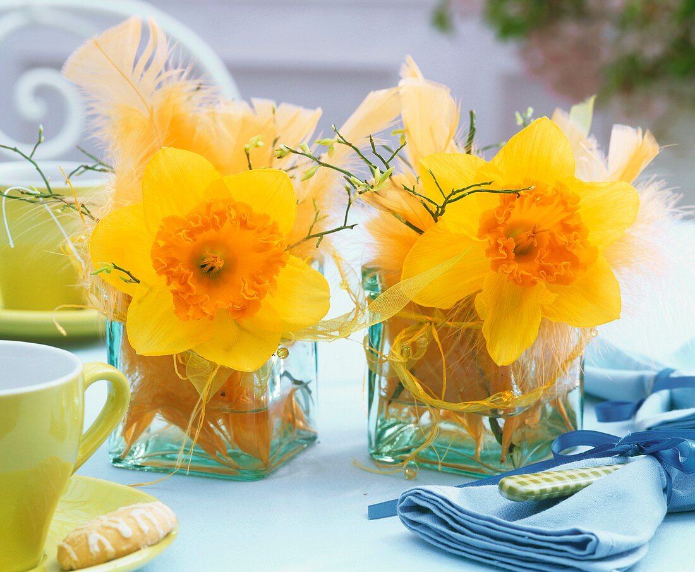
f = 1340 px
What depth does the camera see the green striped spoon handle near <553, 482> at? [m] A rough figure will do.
0.50 m, roughly.
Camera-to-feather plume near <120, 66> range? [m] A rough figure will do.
Its depth is about 0.56 m.
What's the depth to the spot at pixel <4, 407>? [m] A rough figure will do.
About 0.45 m.
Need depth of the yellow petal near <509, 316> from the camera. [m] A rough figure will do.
Depth: 0.53 m.
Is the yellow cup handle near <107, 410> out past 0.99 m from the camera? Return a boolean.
false
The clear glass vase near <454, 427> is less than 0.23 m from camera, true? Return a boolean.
false
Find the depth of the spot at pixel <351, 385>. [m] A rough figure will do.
Estimated at 0.70 m.
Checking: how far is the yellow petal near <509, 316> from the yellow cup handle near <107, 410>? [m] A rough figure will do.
It's about 0.16 m.
